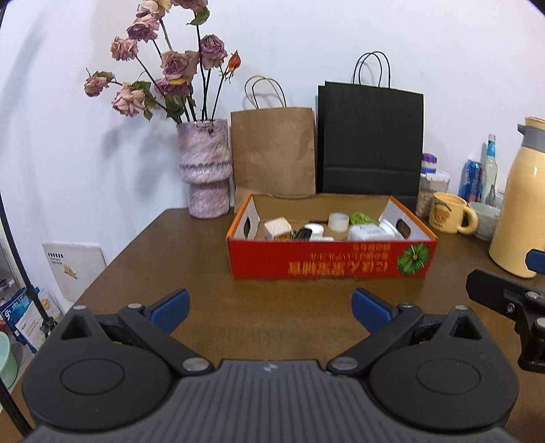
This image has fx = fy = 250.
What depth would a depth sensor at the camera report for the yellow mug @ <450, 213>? around 50.7 cm
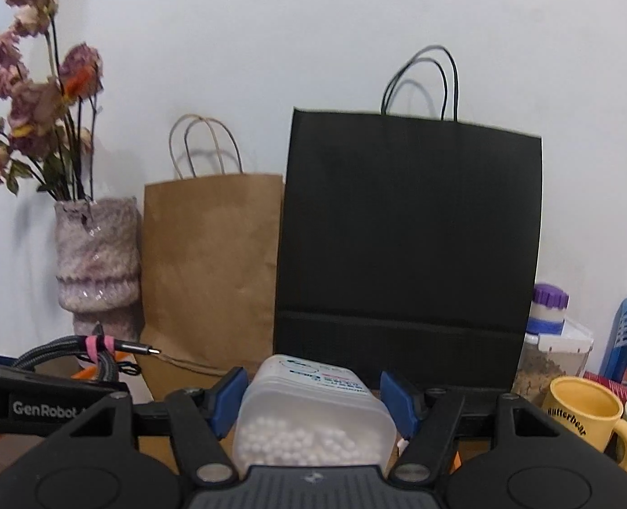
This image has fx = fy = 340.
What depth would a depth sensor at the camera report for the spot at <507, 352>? around 29.0 cm
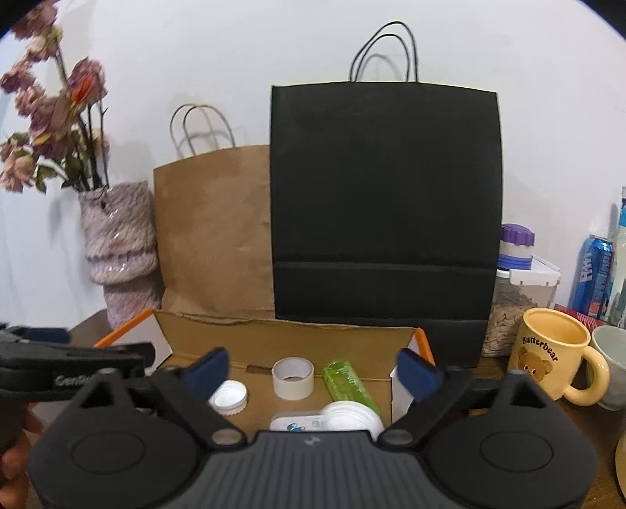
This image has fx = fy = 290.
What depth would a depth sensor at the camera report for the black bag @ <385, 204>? around 28.7 cm
